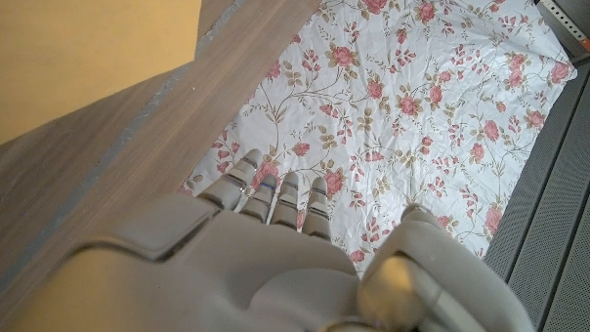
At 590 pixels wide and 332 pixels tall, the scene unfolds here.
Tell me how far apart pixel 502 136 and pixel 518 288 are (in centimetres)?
97.1

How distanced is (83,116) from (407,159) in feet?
2.196

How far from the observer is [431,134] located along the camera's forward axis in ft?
2.124

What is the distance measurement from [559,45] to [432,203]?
772mm

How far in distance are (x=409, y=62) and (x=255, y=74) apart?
47.4cm

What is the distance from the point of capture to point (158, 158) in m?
0.350

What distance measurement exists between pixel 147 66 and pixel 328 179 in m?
0.442

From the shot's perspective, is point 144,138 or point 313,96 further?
point 313,96

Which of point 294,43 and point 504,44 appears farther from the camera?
point 504,44

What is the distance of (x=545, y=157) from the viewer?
4.305 ft

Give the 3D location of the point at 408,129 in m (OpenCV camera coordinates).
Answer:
(0.340, -0.100, 0.636)

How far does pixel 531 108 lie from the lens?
733 millimetres

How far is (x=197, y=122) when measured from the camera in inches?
15.54

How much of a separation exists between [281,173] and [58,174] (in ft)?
1.285

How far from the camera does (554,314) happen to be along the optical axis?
37.54 inches

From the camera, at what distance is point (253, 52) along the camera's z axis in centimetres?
42.7

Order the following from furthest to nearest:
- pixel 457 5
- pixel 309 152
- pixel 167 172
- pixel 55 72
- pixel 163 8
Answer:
pixel 457 5 → pixel 309 152 → pixel 167 172 → pixel 163 8 → pixel 55 72

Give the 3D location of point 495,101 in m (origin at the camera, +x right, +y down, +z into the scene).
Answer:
(0.673, -0.200, 0.705)

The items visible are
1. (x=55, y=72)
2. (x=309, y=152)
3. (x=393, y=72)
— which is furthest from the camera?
(x=393, y=72)

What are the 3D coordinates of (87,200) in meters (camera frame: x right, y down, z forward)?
(-0.244, 0.038, 0.266)

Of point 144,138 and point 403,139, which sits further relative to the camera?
point 403,139

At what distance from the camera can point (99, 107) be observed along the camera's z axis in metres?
0.210

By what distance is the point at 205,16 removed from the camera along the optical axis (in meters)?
0.261
